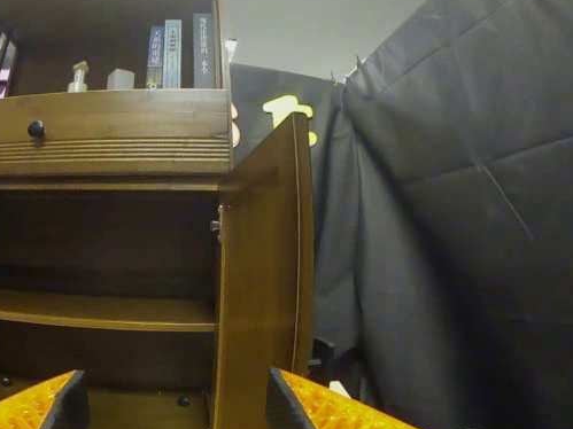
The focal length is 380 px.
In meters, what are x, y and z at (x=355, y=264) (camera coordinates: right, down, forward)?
(0.258, 0.201, 1.331)

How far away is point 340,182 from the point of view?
143.6 cm

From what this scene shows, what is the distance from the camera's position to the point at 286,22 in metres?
1.531

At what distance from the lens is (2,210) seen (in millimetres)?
627

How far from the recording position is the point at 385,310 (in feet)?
3.711

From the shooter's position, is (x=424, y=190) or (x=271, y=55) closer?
(x=424, y=190)

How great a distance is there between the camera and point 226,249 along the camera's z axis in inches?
18.46

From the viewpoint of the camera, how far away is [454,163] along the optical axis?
0.879 metres

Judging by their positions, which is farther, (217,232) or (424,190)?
(424,190)

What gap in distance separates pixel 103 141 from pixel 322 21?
1525 millimetres

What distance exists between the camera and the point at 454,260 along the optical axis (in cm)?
88.2

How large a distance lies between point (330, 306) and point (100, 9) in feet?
4.157

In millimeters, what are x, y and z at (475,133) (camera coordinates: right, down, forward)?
(473, -212, 794)

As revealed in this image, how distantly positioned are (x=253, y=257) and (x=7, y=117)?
0.433 metres

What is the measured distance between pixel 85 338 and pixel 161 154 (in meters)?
0.537

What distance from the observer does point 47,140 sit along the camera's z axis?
1.402ft

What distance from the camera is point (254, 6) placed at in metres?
1.450

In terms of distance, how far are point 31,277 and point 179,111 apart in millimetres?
524

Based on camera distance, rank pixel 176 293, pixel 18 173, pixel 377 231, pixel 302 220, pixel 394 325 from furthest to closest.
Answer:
pixel 377 231, pixel 394 325, pixel 176 293, pixel 18 173, pixel 302 220

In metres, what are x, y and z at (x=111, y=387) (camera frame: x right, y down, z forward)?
(-0.375, 0.462, 0.698)

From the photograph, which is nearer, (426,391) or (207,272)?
(207,272)

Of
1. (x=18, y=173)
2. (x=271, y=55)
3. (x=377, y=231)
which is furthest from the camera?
(x=271, y=55)

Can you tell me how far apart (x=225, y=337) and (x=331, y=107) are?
1.363 metres
